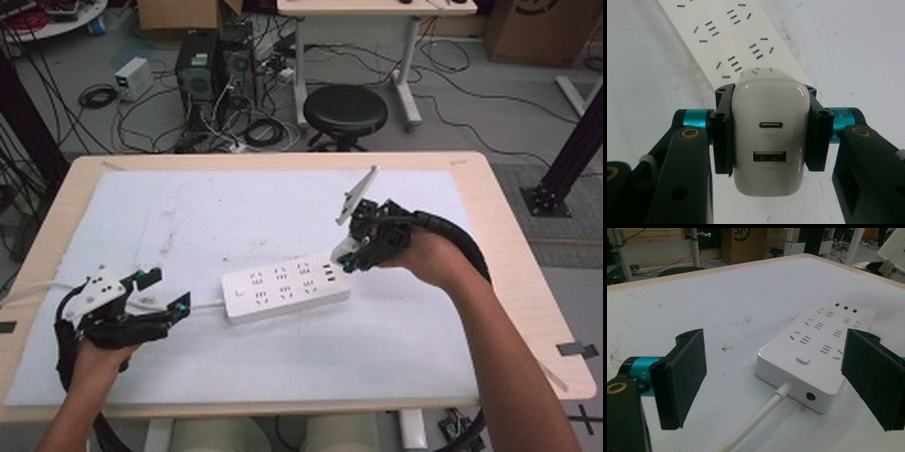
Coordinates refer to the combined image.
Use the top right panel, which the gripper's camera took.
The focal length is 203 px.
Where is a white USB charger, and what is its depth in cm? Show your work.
Position in the image: (768, 131)
Endpoints: (735, 132), (805, 132)
Span in pixels = 805 - 735 = 70 px
True span ≈ 3.2 cm
Distance = focal length * true span / span in pixels = 203 * 3.2 / 70 = 9.3 cm
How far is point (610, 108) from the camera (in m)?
0.209
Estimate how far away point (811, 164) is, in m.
0.092
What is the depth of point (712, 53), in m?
0.198
